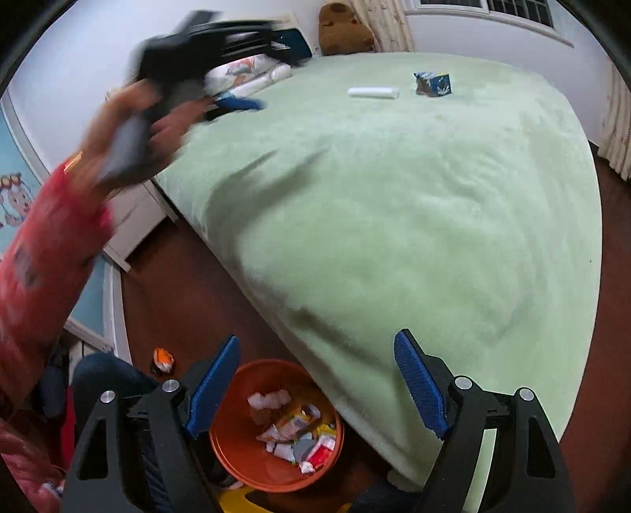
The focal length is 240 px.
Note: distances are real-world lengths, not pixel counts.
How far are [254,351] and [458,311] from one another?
0.695 metres

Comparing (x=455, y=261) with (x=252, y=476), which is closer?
(x=455, y=261)

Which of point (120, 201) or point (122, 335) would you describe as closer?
point (122, 335)

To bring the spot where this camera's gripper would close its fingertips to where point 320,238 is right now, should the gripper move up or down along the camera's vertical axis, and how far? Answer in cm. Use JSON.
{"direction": "up", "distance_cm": 6.3}

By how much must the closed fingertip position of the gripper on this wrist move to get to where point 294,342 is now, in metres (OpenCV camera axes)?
(-0.023, 0.026, 0.088)

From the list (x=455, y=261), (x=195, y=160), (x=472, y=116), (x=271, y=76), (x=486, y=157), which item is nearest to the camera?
(x=455, y=261)

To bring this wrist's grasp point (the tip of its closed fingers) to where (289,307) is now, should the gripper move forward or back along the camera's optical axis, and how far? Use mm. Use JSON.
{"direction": "forward", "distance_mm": 51}

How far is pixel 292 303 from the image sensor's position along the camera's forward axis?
17.6cm

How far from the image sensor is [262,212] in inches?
8.93

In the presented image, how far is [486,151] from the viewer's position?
7.49 inches

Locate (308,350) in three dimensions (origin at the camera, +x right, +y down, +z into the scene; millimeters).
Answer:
(-8, 62, 190)

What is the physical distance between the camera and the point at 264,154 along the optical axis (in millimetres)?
316

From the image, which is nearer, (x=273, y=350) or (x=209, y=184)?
(x=209, y=184)

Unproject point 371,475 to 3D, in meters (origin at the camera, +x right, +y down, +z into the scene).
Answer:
(0.122, 0.453, 0.396)

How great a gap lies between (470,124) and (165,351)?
3.466ft

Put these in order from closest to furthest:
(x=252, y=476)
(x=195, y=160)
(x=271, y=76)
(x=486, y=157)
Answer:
(x=486, y=157) < (x=252, y=476) < (x=195, y=160) < (x=271, y=76)

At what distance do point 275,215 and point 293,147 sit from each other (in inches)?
5.81

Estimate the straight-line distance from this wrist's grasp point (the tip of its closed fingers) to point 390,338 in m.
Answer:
0.041

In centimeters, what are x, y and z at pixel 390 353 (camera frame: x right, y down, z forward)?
(4.2, 4.6, 13.0)

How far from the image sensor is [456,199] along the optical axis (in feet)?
0.542

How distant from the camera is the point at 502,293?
4.60 inches

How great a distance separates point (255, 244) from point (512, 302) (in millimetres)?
205

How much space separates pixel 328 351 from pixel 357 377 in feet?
0.093

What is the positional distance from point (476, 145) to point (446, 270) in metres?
0.182

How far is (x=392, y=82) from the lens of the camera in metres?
0.468

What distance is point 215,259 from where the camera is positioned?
104.3 centimetres

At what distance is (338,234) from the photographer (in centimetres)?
17.7
